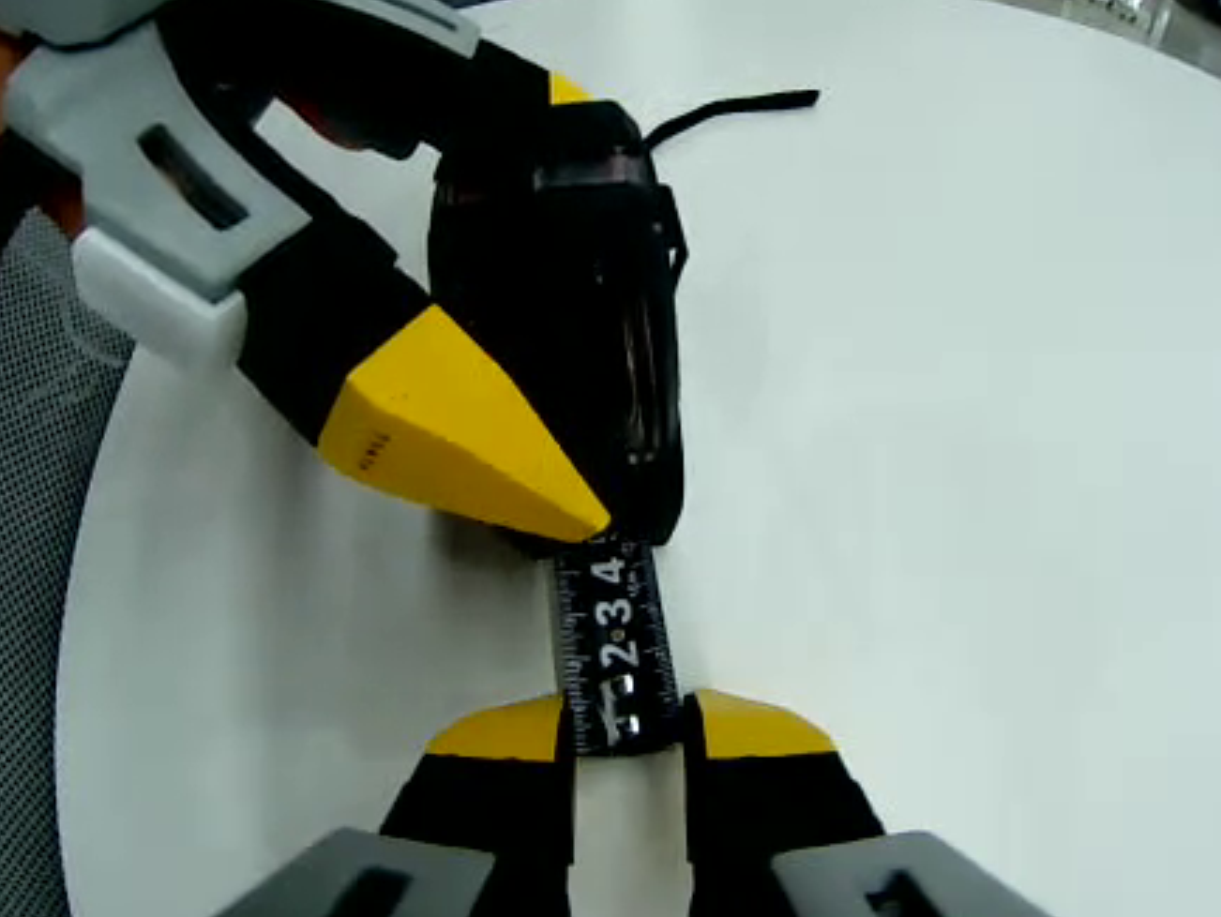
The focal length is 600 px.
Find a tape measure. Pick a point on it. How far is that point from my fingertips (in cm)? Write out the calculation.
Where the fingertips would meet: pixel (652, 689), depth ≈ 12.5 cm
Tape measure: pixel (617, 676), depth ≈ 11.4 cm
Forward = object depth − fingertip depth = 11.4 − 12.5 = -1.1 cm
Right of the fingertips ≈ -0.8 cm
Down from the fingertips ≈ -0.9 cm
Distance = √(forward² + right² + down²) = √((-1.1)² + (-0.8)² + (-0.9)²) = 1.6 cm
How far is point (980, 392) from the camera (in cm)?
16.2
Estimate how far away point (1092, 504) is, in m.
0.14
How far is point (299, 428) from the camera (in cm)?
8.5
